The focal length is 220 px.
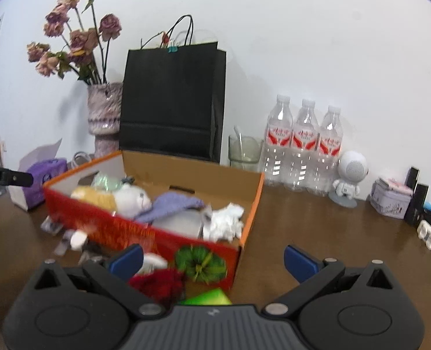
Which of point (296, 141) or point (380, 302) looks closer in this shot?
point (380, 302)

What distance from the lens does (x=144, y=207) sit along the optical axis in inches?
13.06

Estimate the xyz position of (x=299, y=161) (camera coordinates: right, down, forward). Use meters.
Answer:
(0.205, -0.036, 0.501)

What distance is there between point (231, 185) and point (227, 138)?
20.0 cm

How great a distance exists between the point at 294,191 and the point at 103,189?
43.9 centimetres

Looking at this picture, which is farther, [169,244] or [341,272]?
[169,244]

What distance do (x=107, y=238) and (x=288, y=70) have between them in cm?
53.4

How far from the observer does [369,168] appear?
19.40 inches

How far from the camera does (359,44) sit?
0.395 meters

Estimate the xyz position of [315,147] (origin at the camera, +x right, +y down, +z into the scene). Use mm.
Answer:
(243, -71, 482)

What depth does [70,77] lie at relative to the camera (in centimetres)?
67.2

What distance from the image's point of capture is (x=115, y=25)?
0.387 meters

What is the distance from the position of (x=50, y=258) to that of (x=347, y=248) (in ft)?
1.573

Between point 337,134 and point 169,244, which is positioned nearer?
point 169,244

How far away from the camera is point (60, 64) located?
1.459 feet

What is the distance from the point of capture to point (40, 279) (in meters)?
0.056

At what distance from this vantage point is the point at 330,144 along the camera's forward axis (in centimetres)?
45.8
